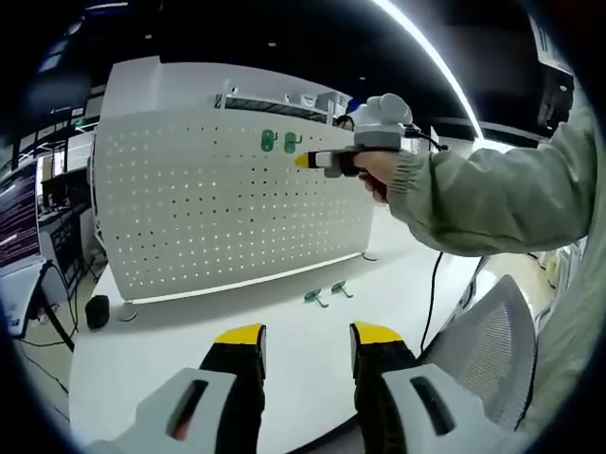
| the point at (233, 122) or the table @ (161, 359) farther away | The point at (233, 122). |
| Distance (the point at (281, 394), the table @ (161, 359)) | 19.2 centimeters. |
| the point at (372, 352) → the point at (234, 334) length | 6.9 centimeters. |
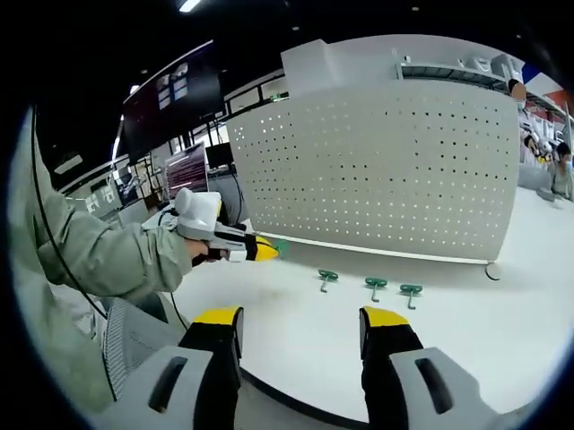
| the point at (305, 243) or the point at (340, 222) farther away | The point at (305, 243). |
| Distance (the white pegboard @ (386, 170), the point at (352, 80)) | 263.2 centimeters. |
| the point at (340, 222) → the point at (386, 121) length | 24.5 centimeters. |
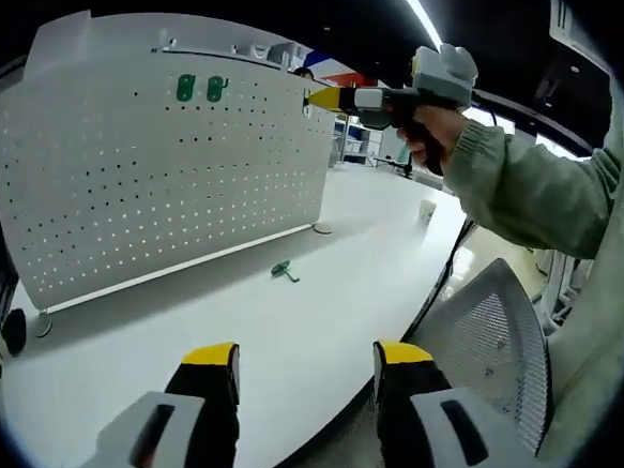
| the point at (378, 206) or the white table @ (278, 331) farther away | The point at (378, 206). |
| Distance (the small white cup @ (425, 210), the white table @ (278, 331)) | 74.3 centimeters. |
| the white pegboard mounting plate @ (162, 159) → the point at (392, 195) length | 108.1 centimeters. |
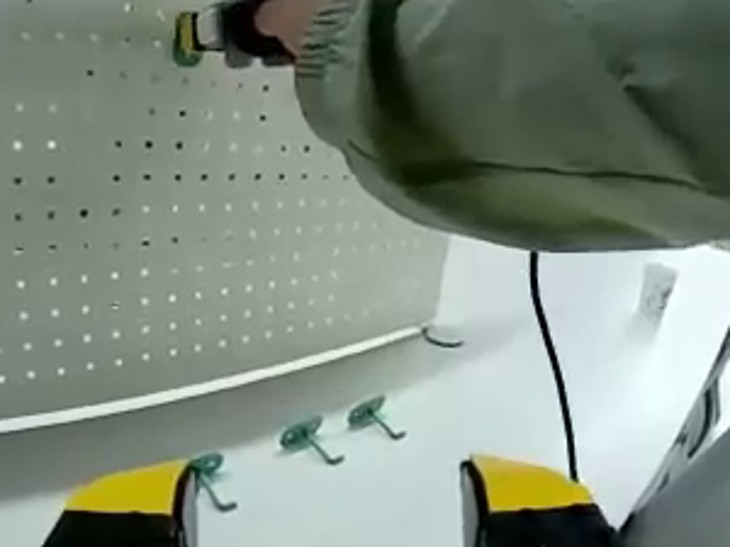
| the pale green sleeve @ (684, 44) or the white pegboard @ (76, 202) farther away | The white pegboard. |
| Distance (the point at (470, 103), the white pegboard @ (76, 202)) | 29.5 centimeters. |
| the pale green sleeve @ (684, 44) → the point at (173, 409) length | 44.2 centimeters. |
